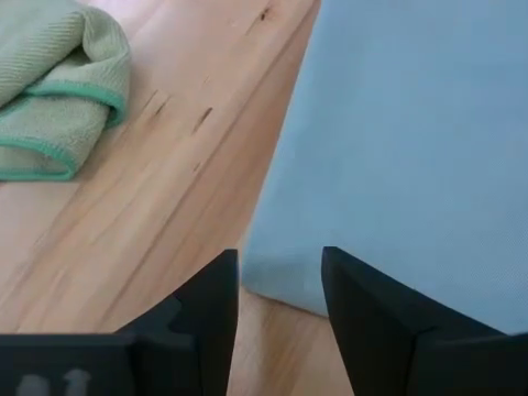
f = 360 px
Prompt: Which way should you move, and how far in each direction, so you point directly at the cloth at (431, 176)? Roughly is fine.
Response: 2 inches right, 1 inch up.

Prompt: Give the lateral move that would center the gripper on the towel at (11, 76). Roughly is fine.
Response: 5 inches left.

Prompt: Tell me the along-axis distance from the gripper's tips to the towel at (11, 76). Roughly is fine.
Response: Approx. 4 inches.

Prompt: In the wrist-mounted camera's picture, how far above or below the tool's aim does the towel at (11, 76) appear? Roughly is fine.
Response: 2 inches up.

